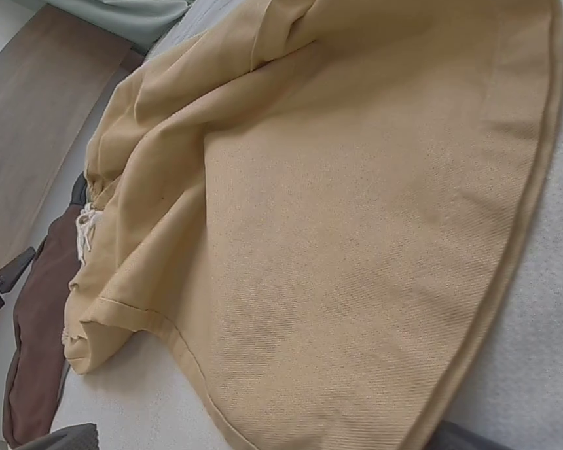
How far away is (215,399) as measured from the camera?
0.404ft

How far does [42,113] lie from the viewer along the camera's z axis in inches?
36.23

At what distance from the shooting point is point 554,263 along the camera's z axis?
0.067 meters

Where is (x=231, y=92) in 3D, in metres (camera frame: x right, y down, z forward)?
(-0.027, -0.075, 0.185)

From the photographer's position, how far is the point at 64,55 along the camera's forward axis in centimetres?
101.6

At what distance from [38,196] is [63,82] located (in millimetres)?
442

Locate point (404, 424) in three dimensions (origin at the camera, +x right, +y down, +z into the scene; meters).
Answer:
(0.032, 0.049, 0.074)

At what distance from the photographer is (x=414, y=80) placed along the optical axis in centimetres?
12.0

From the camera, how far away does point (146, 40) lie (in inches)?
45.08

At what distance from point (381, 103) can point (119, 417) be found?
232mm

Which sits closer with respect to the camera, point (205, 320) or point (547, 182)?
point (547, 182)

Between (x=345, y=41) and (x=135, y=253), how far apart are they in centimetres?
15.6

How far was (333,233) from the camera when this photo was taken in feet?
0.396

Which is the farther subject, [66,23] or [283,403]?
[66,23]

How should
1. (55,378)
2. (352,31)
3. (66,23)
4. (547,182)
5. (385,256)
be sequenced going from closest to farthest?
(547,182) → (385,256) → (352,31) → (55,378) → (66,23)

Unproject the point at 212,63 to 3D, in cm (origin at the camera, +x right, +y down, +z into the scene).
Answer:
(-3.8, -9.2, 18.1)

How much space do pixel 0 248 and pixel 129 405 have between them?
85.3 cm

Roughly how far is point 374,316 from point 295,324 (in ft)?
0.100

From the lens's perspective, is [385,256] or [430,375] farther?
[385,256]

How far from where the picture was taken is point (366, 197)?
0.382 feet

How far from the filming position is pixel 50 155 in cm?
90.4

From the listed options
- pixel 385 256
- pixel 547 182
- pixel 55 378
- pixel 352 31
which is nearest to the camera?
pixel 547 182

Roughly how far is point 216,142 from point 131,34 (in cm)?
123.7
